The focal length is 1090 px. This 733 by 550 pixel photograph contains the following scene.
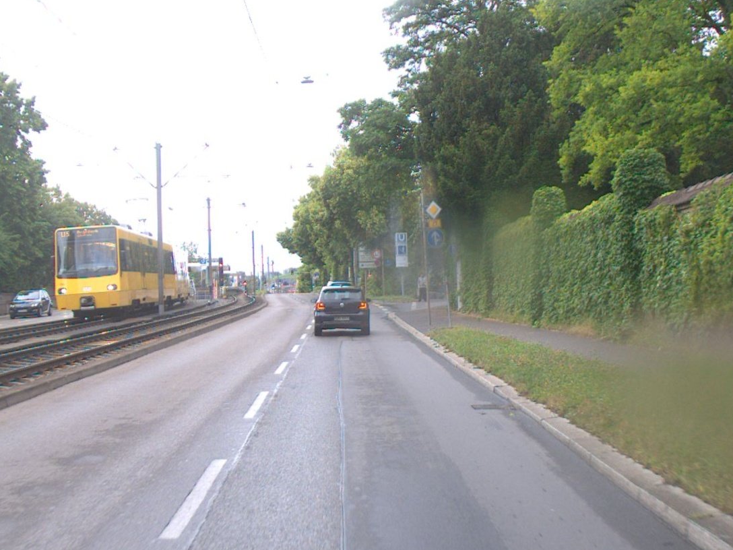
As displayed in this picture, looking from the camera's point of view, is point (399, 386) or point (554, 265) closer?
point (399, 386)

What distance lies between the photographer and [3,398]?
13.6 metres

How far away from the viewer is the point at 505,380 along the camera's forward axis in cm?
1589

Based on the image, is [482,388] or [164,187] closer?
[482,388]

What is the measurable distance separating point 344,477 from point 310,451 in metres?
1.47

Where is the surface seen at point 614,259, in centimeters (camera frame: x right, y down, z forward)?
(518, -32, 2271)

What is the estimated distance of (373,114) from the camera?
5308 cm

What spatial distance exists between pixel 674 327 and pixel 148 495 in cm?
1327

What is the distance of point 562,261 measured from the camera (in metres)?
27.4

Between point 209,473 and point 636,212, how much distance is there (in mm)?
14263

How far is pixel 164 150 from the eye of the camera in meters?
48.7

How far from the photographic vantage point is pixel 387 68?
181 ft

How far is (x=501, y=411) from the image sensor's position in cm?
1307

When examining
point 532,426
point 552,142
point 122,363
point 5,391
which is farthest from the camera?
point 552,142

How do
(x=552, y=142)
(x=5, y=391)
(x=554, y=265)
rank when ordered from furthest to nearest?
(x=552, y=142) > (x=554, y=265) > (x=5, y=391)

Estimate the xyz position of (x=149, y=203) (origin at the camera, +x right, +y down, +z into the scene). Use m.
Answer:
(-11.38, -3.59, 57.34)

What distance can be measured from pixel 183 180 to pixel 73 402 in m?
34.7

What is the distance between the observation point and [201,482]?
873 cm

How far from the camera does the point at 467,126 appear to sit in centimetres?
4001

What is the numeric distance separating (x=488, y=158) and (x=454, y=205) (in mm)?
2255

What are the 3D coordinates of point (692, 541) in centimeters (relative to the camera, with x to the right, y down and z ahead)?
(204, 159, 679)

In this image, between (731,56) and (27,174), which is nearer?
(731,56)

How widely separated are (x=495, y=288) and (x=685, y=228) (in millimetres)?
19771
